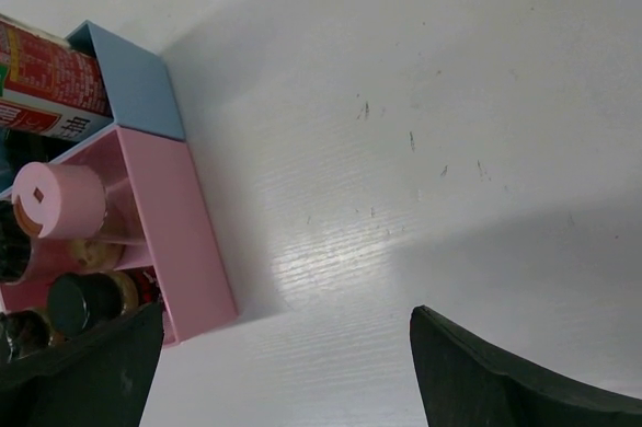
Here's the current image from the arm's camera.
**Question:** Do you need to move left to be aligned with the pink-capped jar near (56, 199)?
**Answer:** yes

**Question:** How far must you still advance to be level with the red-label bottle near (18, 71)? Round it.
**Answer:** The red-label bottle near (18, 71): 15 cm.

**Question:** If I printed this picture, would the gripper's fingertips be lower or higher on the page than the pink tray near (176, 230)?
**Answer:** The gripper's fingertips are lower in the picture.

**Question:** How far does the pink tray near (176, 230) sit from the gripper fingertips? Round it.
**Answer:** About 18 cm straight-line.

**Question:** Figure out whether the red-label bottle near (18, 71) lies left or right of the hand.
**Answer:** It's left for the red-label bottle near (18, 71).

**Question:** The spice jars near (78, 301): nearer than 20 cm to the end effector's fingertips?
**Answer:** yes

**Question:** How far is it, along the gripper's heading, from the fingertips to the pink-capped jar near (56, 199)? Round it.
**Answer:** Around 11 cm to go.

